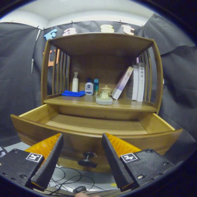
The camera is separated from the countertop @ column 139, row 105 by 40.1 centimetres.
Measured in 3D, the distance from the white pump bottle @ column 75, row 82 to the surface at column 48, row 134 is 54.1 centimetres.
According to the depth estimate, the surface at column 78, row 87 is 70.8 centimetres from the camera.
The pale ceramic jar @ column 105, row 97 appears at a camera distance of 37.9 centimetres.
